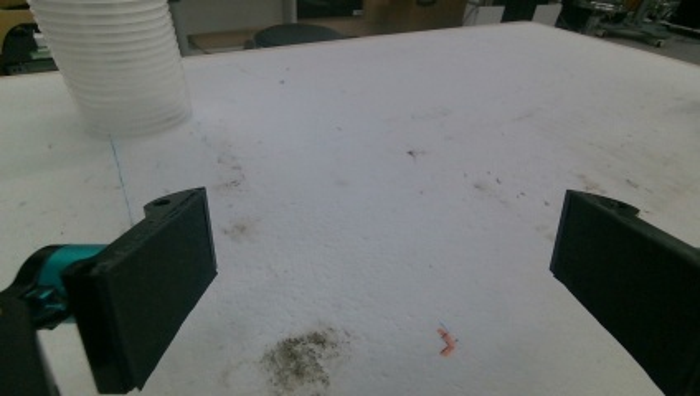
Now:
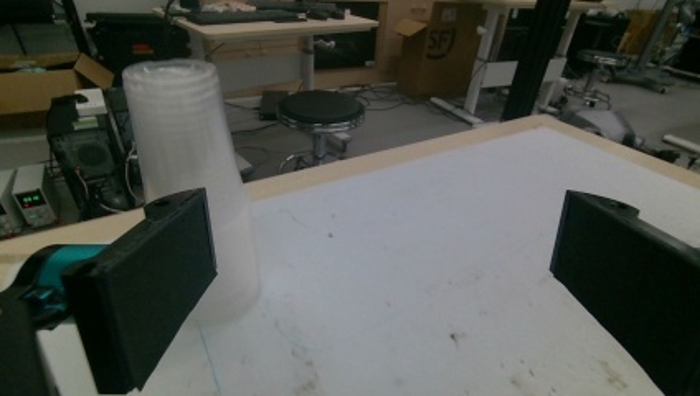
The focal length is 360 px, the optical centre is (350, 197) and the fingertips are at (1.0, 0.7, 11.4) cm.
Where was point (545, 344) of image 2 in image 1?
[516, 161]
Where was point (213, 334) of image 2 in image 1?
[127, 145]
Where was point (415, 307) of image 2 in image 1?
[369, 132]
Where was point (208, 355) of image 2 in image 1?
[117, 160]
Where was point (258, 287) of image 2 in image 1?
[188, 114]
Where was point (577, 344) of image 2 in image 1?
[552, 162]
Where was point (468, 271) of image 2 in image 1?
[435, 109]
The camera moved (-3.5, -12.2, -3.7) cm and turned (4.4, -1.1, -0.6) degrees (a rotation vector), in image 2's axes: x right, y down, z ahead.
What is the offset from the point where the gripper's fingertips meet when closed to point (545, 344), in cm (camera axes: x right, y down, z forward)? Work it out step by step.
In image 1: (516, 161)
Lens distortion: small
Corrected for the turn = (516, 161) rotated by (-4.4, 1.1, 0.6) degrees = (524, 190)
Disparity in y = 190 − 344 = -154 px
Pixels from centre = 190 − 197 = -7 px
Depth = (focal length × move down − pixels from centre × move ahead) / disparity = (360 × (-12.2) − (-7) × (-3.7)) / (-154) = (-4392 − 25.9) / (-154) = -4417.9 / (-154) = 28.7 cm
Right of the camera ≈ 15.8 cm
Down from the camera ≈ 11.8 cm
From the fingertips = (right, down, depth) − fingertips = (15.8, 11.8, 28.7) − (1.0, 0.7, 11.4) = (14.8, 11.1, 17.3) cm
Would the fingertips close on that exact spot? no
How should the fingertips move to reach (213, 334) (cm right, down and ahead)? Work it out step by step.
In image 1: (127, 145)
Lens distortion: small
Corrected for the turn = (127, 145) rotated by (-4.4, 1.1, 0.6) degrees = (139, 171)
Disparity in y = 171 − 334 = -163 px
Pixels from centre = 171 − 197 = -26 px
Depth = (focal length × move down − pixels from centre × move ahead) / disparity = (360 × (-12.2) − (-26) × (-3.7)) / (-163) = (-4392 − 96.2) / (-163) = -4488.2 / (-163) = 27.5 cm
Right of the camera = (x − centre x) × depth / focal length = (213 − 350) × 27.5 / 360 = -10.5 cm
Down from the camera = (y − centre y) × depth / focal length = (334 − 197) × 27.5 / 360 = 10.5 cm
From the fingertips = (right, down, depth) − fingertips = (-10.5, 10.5, 27.5) − (1.0, 0.7, 11.4) = (-11.5, 9.8, 16.1) cm
Would the fingertips close on that exact spot? no
